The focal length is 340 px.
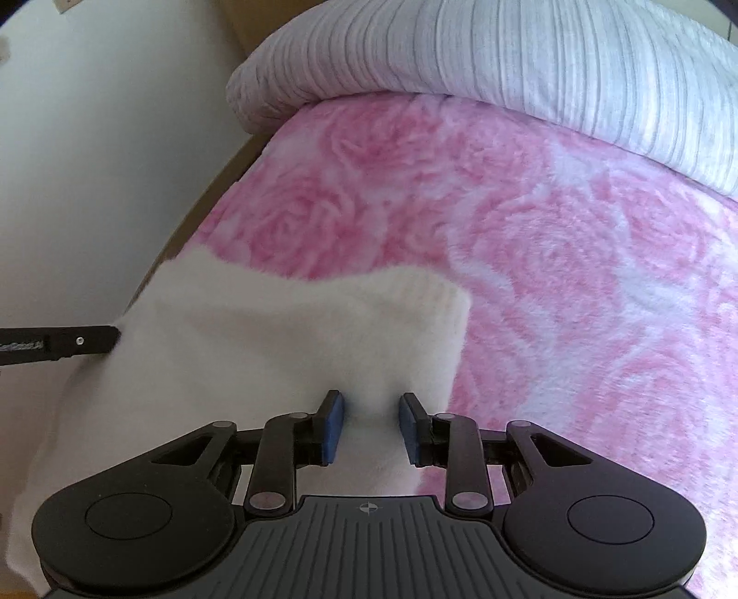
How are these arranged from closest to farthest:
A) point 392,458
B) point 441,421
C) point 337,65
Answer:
point 441,421 < point 392,458 < point 337,65

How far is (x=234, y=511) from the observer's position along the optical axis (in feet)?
0.179

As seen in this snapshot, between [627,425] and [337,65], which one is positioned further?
[337,65]

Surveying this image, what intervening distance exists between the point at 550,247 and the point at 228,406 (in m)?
0.210

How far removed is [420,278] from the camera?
0.153 m

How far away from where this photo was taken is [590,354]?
0.166 m

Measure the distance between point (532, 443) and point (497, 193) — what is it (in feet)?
0.640

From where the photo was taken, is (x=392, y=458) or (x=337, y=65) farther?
(x=337, y=65)

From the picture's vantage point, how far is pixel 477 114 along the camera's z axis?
10.31 inches

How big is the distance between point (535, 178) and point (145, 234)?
3.519 feet

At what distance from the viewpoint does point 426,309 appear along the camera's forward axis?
0.144 meters

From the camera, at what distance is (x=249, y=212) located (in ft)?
0.885

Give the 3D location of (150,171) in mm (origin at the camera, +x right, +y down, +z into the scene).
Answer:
(-654, -453, 829)

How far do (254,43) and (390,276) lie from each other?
1.277 m

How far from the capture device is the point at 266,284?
17.9 centimetres

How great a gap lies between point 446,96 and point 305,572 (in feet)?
1.183

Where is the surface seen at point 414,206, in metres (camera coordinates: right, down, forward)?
(0.035, -0.079, 0.230)

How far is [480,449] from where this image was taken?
3.00 inches

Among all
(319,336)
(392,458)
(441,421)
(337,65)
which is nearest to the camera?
(441,421)

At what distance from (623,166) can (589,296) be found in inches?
5.78

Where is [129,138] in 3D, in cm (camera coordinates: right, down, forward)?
(-67.9, -52.2, 71.7)

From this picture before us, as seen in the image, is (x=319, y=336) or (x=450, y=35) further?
(x=450, y=35)

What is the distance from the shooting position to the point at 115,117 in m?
0.641
